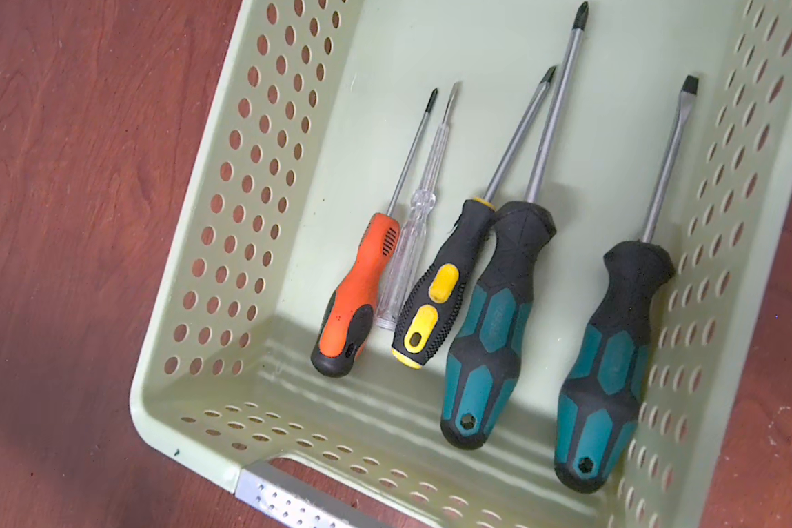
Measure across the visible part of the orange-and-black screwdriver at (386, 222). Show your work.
Physical size ≈ 15.4 cm
Opposite edges: (325, 375), (436, 99)
Apparent size = √((436 − 325)² + (375 − 99)²) = 297 px
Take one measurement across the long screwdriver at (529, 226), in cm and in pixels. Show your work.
Physical size ≈ 2.8 cm
Opposite edges: (496, 218), (554, 232)
Apparent size = √((554 − 496)² + (232 − 218)²) = 60 px
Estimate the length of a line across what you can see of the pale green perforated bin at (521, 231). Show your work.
Physical size ≈ 21.3 cm
Opposite edges: (202, 142), (760, 299)
Apparent size = √((760 − 202)² + (299 − 142)²) = 580 px
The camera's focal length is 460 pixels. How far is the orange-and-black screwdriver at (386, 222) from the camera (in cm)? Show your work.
Distance = focal length × physical size ÷ apparent size = 460 × 15.4 ÷ 297 = 23.9 cm
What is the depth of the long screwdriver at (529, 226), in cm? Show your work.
Distance = focal length × physical size ÷ apparent size = 460 × 2.8 ÷ 60 = 21.5 cm
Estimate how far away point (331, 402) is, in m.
0.260
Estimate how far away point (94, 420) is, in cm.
32.3
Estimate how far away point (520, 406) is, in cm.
22.4
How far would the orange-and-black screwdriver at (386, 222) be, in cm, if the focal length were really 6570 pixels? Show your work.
Distance = focal length × physical size ÷ apparent size = 6570 × 15.4 ÷ 297 = 340.7 cm
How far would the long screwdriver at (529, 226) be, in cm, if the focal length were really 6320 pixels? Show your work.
Distance = focal length × physical size ÷ apparent size = 6320 × 2.8 ÷ 60 = 294.9 cm
